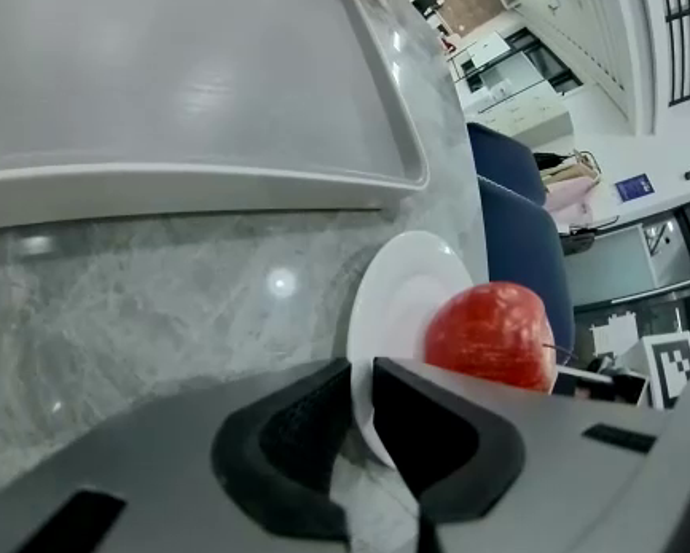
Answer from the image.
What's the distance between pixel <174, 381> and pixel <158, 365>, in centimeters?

approximately 0.8 cm

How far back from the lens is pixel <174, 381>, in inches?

approximately 2.8 in

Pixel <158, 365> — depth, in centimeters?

approximately 7.0 cm

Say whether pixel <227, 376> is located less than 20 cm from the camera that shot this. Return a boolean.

true

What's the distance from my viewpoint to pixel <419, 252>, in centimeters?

approximately 14.6 cm

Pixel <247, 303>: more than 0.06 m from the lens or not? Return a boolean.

true

